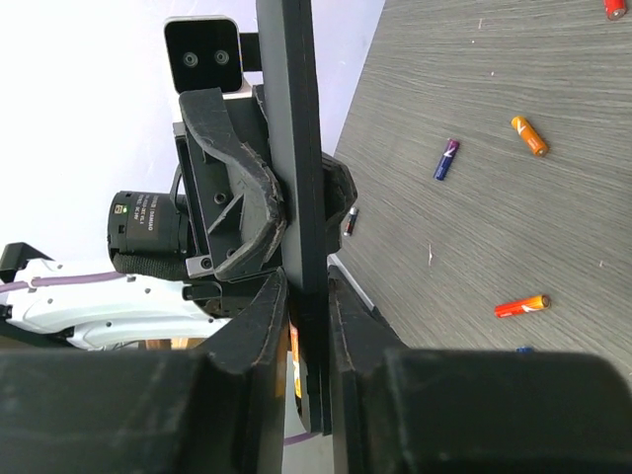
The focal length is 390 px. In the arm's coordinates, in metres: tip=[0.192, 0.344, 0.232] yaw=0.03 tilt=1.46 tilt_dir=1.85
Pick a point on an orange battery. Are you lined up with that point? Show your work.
Orange battery: at (523, 127)
Going straight down, the gripper lands at: (630, 331)
Offset right in the picture ≈ -0.021 m
Offset up in the picture ≈ 0.167 m
Picture right, in the arm's axes = (cos(yaw), sin(yaw)) = (cos(0.03), sin(0.03)) = (1.000, 0.030)
Picture up, in the arm's axes = (-sin(yaw), cos(yaw)) = (-0.030, 1.000)
Move = offset right × picture right + offset up × picture up = -0.021 × (1.000, 0.030) + 0.167 × (-0.030, 1.000) = (-0.026, 0.166) m
Target = tip + move = (0.192, 0.344) + (-0.026, 0.166) = (0.166, 0.510) m
Distance to move = √((-0.026)² + 0.166²) = 0.168 m
Lined up (within 0.02 m)? 0.168 ≥ 0.02, so no
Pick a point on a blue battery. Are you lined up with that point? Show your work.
Blue battery: at (452, 145)
Going straight down, the gripper lands at: (630, 331)
Offset right in the picture ≈ -0.097 m
Offset up in the picture ≈ 0.202 m
Picture right, in the arm's axes = (cos(yaw), sin(yaw)) = (cos(0.03), sin(0.03)) = (1.000, 0.030)
Picture up, in the arm's axes = (-sin(yaw), cos(yaw)) = (-0.030, 1.000)
Move = offset right × picture right + offset up × picture up = -0.097 × (1.000, 0.030) + 0.202 × (-0.030, 1.000) = (-0.103, 0.199) m
Target = tip + move = (0.192, 0.344) + (-0.103, 0.199) = (0.089, 0.543) m
Distance to move = √((-0.103)² + 0.199²) = 0.224 m
Lined up (within 0.02 m)? 0.224 ≥ 0.02, so no
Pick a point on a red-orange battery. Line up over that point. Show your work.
Red-orange battery: at (540, 301)
Going straight down, the gripper lands at: (630, 331)
Offset right in the picture ≈ -0.044 m
Offset up in the picture ≈ 0.028 m
Picture right, in the arm's axes = (cos(yaw), sin(yaw)) = (cos(0.03), sin(0.03)) = (1.000, 0.030)
Picture up, in the arm's axes = (-sin(yaw), cos(yaw)) = (-0.030, 1.000)
Move = offset right × picture right + offset up × picture up = -0.044 × (1.000, 0.030) + 0.028 × (-0.030, 1.000) = (-0.045, 0.027) m
Target = tip + move = (0.192, 0.344) + (-0.045, 0.027) = (0.147, 0.371) m
Distance to move = √((-0.045)² + 0.027²) = 0.052 m
Lined up already (within 0.02 m)? 0.052 ≥ 0.02, so no
